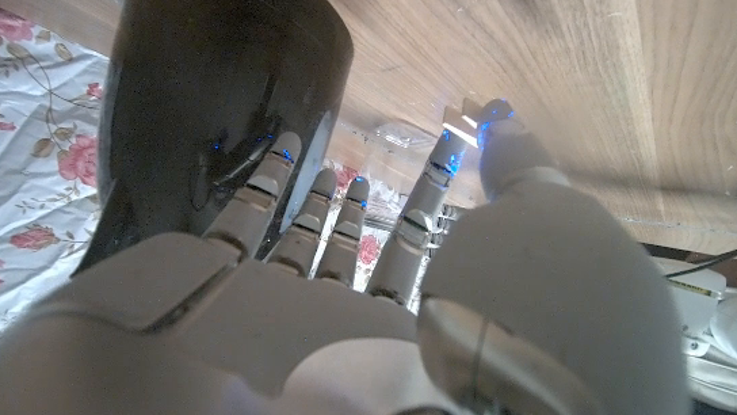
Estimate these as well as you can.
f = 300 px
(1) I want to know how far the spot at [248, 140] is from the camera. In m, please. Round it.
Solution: 0.19 m.
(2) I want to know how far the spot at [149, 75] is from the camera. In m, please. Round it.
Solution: 0.18 m.
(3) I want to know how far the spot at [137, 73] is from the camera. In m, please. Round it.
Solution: 0.18 m.
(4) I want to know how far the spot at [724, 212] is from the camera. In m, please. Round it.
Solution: 0.34 m.
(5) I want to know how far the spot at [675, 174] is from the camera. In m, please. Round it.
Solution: 0.29 m.
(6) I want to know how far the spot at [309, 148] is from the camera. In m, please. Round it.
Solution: 0.22 m.
